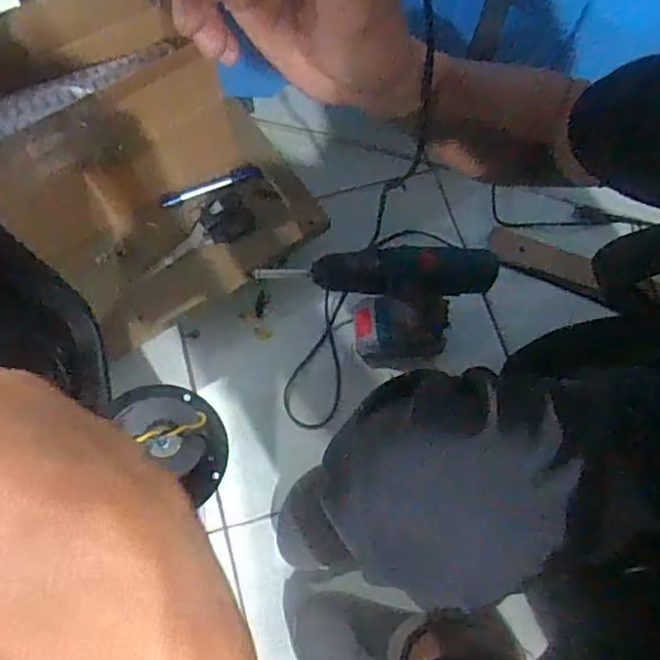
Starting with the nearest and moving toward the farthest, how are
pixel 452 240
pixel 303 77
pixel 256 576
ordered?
1. pixel 303 77
2. pixel 256 576
3. pixel 452 240

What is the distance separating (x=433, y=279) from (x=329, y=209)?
0.25m

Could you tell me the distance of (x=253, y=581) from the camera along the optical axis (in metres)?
0.72

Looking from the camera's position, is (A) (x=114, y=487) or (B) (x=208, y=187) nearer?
(A) (x=114, y=487)

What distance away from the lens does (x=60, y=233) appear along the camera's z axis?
697mm

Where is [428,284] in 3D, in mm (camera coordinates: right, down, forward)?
(100, -46, 623)

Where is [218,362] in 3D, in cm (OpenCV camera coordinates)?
(-14.8, 4.3, 80.8)

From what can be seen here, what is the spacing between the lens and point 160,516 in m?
0.15

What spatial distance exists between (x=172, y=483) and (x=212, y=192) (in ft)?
2.18

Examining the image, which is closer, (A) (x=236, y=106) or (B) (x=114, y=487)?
(B) (x=114, y=487)

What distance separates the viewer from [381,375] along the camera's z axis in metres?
0.81

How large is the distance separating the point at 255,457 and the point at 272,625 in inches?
7.48

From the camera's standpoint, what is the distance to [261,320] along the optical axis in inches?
32.41

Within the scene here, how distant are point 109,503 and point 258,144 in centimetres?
69.9

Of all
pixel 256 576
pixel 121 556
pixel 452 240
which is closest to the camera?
pixel 121 556

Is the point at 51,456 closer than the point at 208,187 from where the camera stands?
Yes

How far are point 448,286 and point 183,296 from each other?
32.5 cm

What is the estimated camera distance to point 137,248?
765mm

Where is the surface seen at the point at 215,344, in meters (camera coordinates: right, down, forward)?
(-0.151, 0.019, 0.806)

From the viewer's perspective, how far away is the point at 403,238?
86.0 centimetres

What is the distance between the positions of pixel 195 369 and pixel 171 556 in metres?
0.66

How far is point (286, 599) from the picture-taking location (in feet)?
2.32

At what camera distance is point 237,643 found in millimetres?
150
